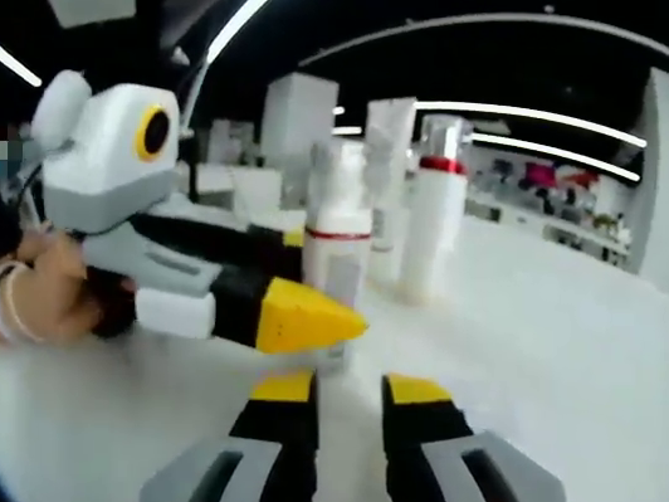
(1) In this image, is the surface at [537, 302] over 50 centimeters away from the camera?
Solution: No
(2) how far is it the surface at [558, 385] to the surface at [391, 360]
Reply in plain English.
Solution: The surface at [391, 360] lies at a distance from the surface at [558, 385] of about 13.0 centimeters.
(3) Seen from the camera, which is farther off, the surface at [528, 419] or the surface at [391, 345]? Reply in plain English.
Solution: Of the surface at [528, 419] and the surface at [391, 345], the one sitting further away is the surface at [391, 345].
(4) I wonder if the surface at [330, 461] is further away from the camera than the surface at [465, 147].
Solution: No
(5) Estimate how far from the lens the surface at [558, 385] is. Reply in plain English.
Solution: The surface at [558, 385] appears at a camera distance of 12.0 centimeters.
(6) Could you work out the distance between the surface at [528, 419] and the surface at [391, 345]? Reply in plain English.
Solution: Going straight from the surface at [528, 419] to the surface at [391, 345] covers 10.9 centimeters.
